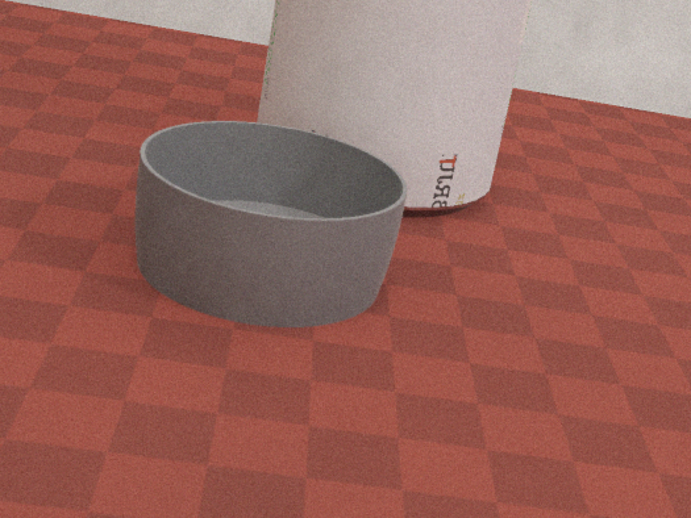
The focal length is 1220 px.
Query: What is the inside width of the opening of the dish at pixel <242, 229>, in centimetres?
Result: ~6.1 cm
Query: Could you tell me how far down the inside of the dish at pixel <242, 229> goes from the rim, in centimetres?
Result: ~2.1 cm
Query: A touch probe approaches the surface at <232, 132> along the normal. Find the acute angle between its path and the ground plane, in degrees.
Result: ~0°
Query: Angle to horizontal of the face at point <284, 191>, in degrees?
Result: ~84°
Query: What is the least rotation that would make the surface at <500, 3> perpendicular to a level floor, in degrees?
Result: ~0°
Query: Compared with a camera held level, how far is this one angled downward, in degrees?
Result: ~23°
